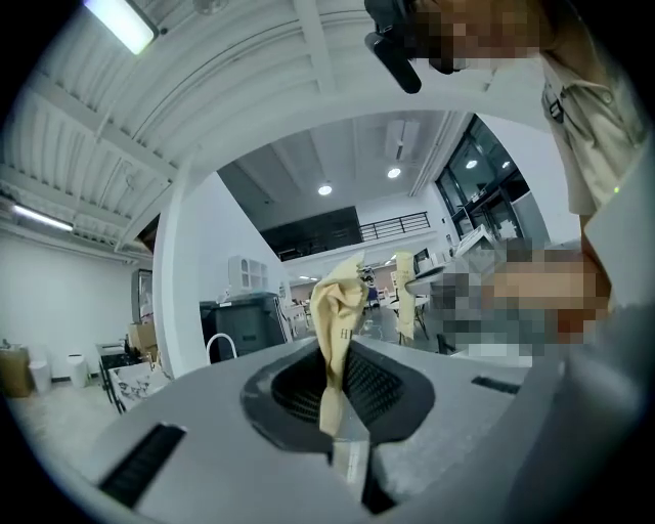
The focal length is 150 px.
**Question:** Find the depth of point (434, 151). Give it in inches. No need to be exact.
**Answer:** approx. 160in

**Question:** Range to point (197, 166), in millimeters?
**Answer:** approx. 1160mm

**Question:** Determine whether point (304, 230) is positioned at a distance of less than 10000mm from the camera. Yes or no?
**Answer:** yes

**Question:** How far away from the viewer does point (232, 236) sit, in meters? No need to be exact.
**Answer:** approx. 2.85m

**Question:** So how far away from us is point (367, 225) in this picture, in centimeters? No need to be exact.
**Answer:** approx. 697cm

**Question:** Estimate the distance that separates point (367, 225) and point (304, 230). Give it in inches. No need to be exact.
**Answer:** approx. 129in

